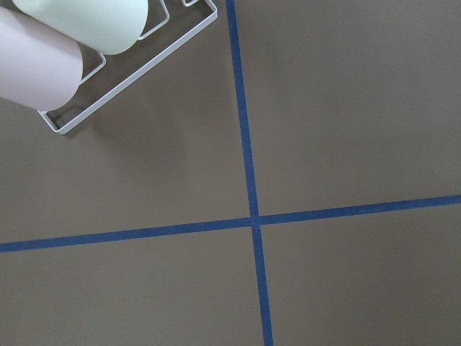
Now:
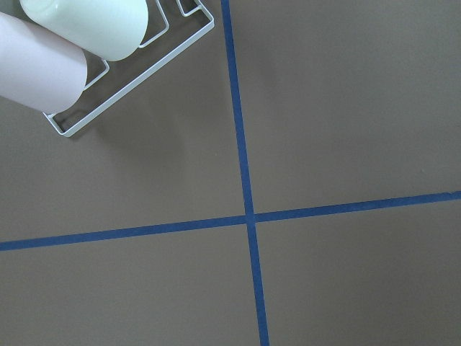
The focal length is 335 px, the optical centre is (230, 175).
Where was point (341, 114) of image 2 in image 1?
[350, 111]
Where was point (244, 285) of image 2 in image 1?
[248, 289]
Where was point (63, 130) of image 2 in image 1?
[57, 127]
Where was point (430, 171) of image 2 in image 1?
[443, 172]
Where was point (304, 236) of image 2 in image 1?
[311, 239]
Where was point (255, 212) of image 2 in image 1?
[260, 214]
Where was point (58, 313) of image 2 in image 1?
[55, 318]
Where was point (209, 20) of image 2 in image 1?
[212, 11]
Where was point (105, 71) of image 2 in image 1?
[102, 65]
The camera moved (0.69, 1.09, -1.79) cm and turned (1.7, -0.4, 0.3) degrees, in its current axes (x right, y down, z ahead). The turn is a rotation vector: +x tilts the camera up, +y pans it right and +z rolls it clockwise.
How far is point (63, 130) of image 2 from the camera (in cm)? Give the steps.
Same point in image 1: (57, 127)
Lens distortion: small
With the camera's turn undone = (57, 127) rotated by (-1.7, 0.4, -0.3) degrees = (60, 138)
Shift in y = 138 - 130 = 8 px, too small to triangulate
Depth by eye ≈ 38.9 cm
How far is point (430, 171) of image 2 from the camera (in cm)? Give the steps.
Same point in image 1: (443, 172)
Lens distortion: small
With the camera's turn undone = (443, 172) rotated by (-1.7, 0.4, -0.3) degrees = (446, 181)
Shift in x = 446 - 430 = 16 px
Pixels from centre = 446 - 230 = 216 px
Depth = (focal length × move right - pixels from centre × move ahead) / shift = (335 × 0.69 - 216 × (-1.79)) / 16 = (231.15 - (-386.64)) / 16 = 617.79 / 16 = 38.6 cm
